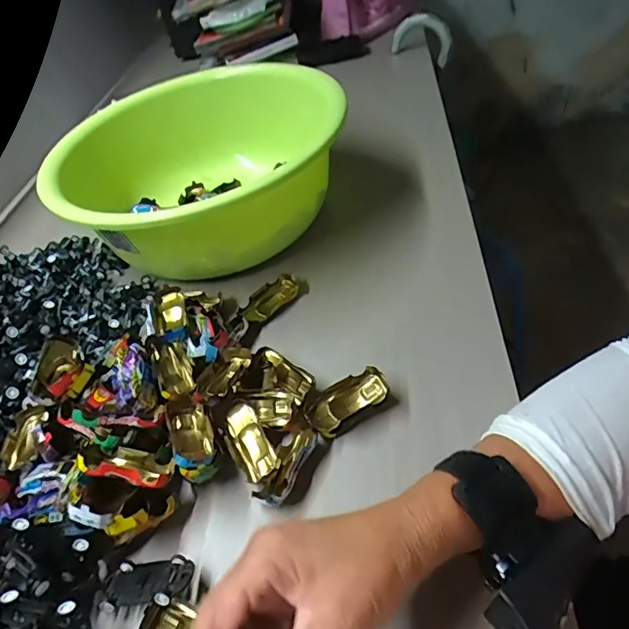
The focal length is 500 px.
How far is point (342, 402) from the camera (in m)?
0.38
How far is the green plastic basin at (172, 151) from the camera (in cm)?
55.7
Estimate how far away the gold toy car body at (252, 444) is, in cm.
37.9
